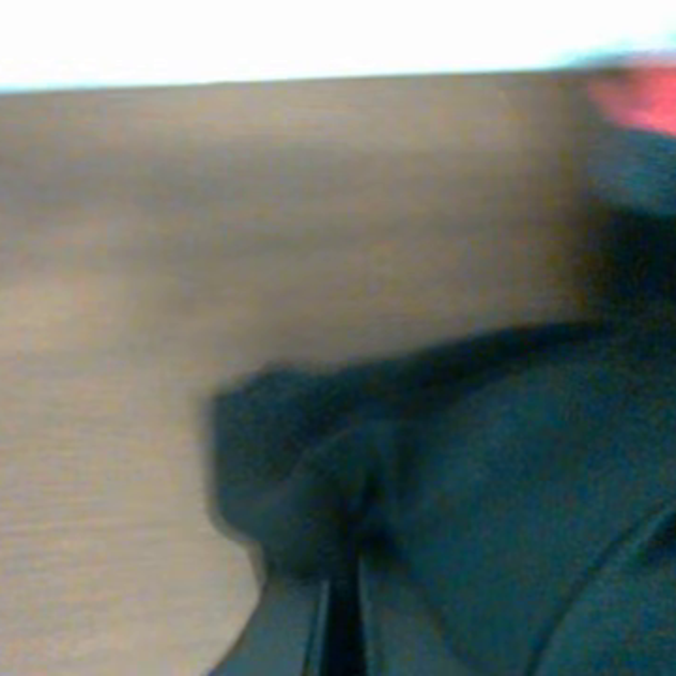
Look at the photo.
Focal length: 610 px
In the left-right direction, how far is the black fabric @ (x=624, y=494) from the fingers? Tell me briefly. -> It comes to 0.122 m to the right.
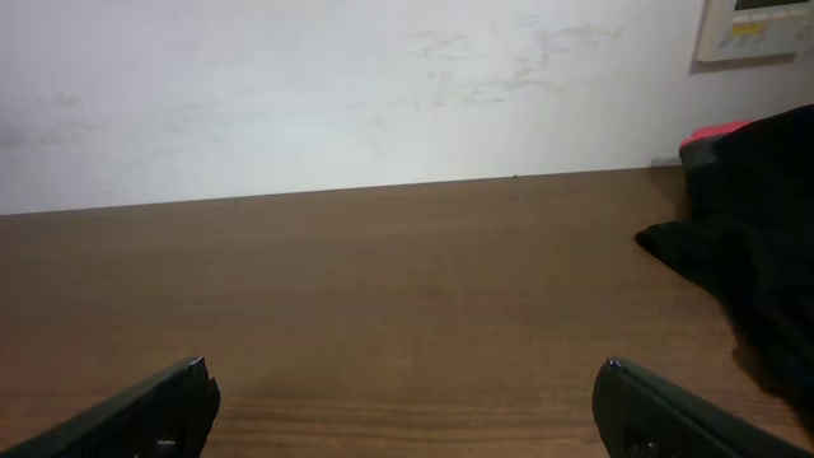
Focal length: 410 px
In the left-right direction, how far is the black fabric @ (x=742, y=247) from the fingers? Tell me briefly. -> It comes to 0.284 m to the right.
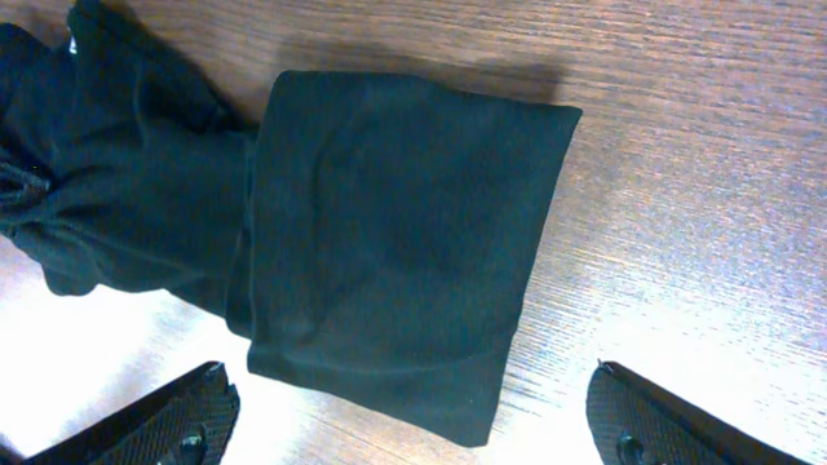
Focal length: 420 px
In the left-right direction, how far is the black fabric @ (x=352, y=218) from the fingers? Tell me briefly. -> It comes to 0.032 m to the left.
